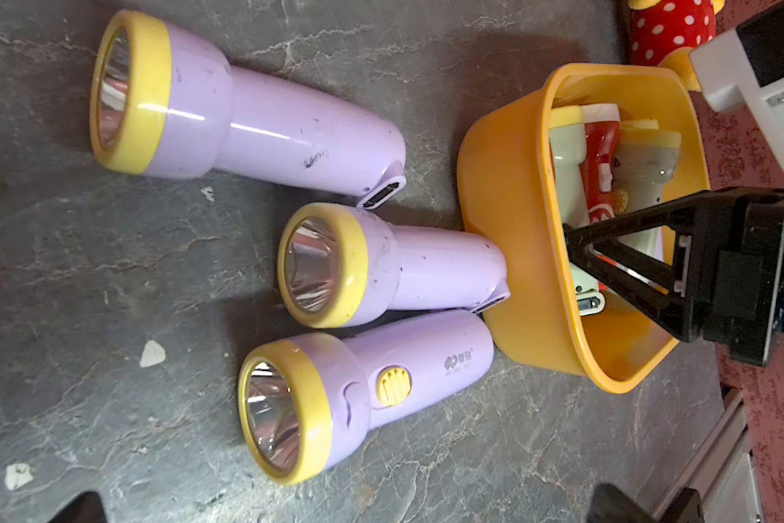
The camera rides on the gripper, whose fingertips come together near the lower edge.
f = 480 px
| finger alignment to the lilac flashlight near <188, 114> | left by 5 cm; up by 5 cm |
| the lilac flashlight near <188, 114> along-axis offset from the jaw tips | 8 cm |
